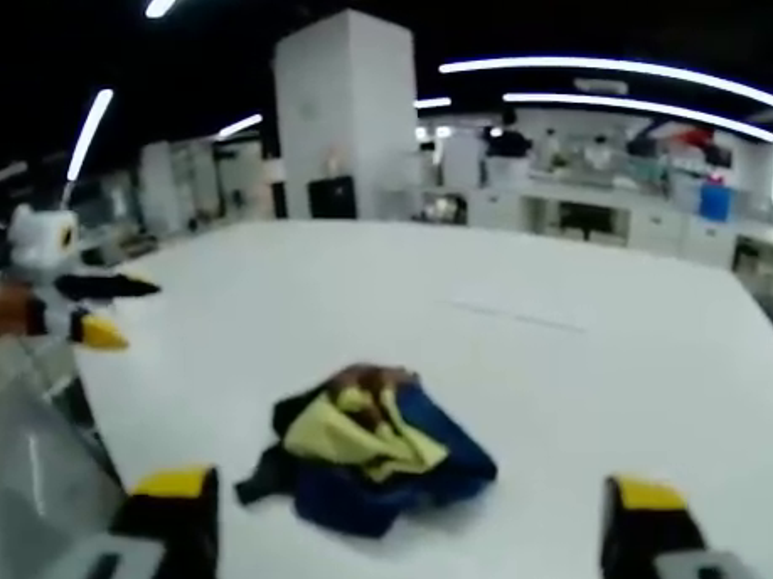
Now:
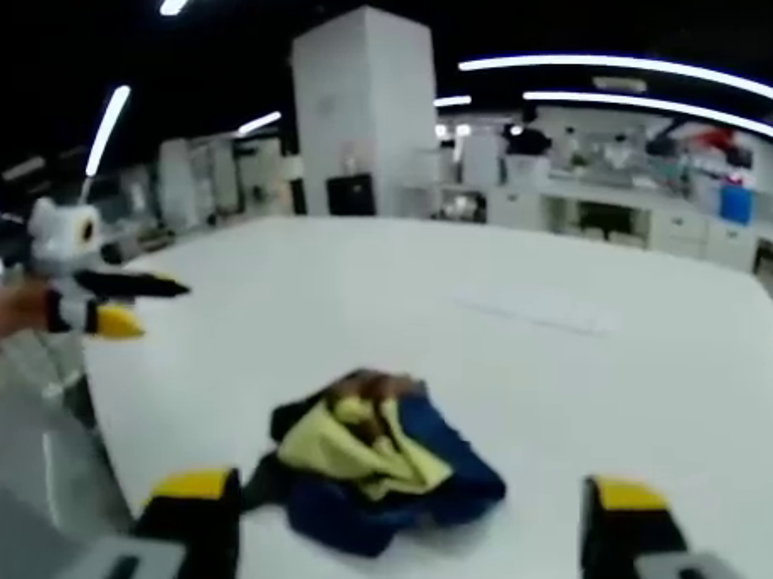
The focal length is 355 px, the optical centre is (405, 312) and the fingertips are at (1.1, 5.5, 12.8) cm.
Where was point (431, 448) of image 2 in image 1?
[427, 432]
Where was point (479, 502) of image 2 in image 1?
[473, 481]
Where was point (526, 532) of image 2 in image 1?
[519, 509]
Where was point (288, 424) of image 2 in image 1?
[291, 417]
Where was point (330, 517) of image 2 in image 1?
[336, 501]
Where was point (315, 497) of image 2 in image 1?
[322, 483]
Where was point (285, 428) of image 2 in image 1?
[288, 420]
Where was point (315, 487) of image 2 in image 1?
[322, 473]
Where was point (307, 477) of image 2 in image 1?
[313, 464]
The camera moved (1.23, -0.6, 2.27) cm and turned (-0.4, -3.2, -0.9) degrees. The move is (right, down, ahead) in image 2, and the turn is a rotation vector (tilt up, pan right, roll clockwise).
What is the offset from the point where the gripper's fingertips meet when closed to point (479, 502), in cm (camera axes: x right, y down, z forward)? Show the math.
In image 1: (473, 481)
Lens distortion: too large to triangulate
Depth by eye ≈ 23.8 cm
Right of the camera ≈ 5.6 cm
Down from the camera ≈ 14.4 cm
From the fingertips = (right, down, depth) - fingertips = (5.6, 14.4, 23.8) - (1.1, 5.5, 12.8) = (4.5, 8.9, 11.0) cm
If I closed now, would that point be between the fingertips? no
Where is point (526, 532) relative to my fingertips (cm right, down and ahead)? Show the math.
In image 1: (519, 509)
Lens distortion: too large to triangulate
Depth by eye ≈ 22.7 cm
Right of the camera ≈ 9.5 cm
Down from the camera ≈ 17.2 cm
From the fingertips = (right, down, depth) - fingertips = (9.5, 17.2, 22.7) - (1.1, 5.5, 12.8) = (8.4, 11.7, 9.9) cm
If I closed now, would that point be between the fingertips? no
